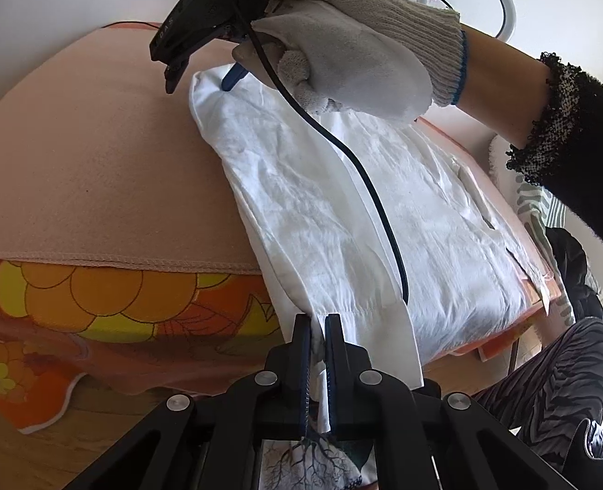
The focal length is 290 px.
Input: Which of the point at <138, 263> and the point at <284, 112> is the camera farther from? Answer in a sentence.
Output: Of the point at <138, 263> and the point at <284, 112>, the one farther from the camera is the point at <284, 112>.
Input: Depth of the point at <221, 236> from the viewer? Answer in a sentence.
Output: The z-distance from the camera to the point at <221, 236> is 166 millimeters.
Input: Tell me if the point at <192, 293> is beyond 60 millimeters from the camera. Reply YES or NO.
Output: YES
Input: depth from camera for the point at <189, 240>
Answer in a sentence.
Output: From where the picture was taken, the point at <189, 240> is about 154 millimeters away.
